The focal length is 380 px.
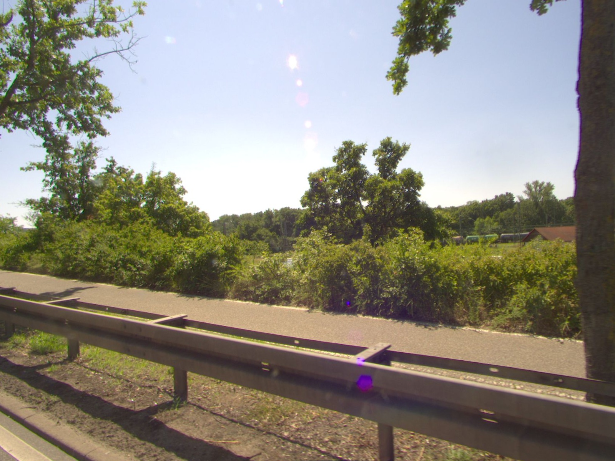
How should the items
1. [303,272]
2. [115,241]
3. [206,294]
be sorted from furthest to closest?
[115,241]
[206,294]
[303,272]

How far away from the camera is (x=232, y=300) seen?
25.9ft

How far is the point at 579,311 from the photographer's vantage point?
4781mm

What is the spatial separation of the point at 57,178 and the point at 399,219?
56.5ft

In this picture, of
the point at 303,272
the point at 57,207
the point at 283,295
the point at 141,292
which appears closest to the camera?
the point at 283,295

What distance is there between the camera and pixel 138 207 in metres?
17.2

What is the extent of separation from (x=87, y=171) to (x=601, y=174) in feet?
75.3

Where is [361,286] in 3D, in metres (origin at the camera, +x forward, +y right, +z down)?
(6.42, 0.93, 0.93)

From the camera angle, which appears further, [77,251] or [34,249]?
[34,249]

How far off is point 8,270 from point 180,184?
7.61m

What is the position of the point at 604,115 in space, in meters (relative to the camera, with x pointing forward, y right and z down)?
(2.09, 1.72, -0.64)

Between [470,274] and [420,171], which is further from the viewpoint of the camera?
[420,171]

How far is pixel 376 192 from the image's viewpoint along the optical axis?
39.1 ft

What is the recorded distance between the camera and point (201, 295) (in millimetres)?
8669

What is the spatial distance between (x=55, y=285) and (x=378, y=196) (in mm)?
9624

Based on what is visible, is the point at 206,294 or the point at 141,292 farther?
the point at 141,292

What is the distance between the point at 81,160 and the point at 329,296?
1846 centimetres

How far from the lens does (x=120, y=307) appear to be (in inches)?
302

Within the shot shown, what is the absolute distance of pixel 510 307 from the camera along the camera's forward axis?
5.24m

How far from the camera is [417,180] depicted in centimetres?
1197

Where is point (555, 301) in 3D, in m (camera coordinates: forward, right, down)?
(4.87, 3.34, 0.92)

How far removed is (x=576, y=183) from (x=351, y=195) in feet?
35.5

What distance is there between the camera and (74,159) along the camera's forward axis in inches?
804
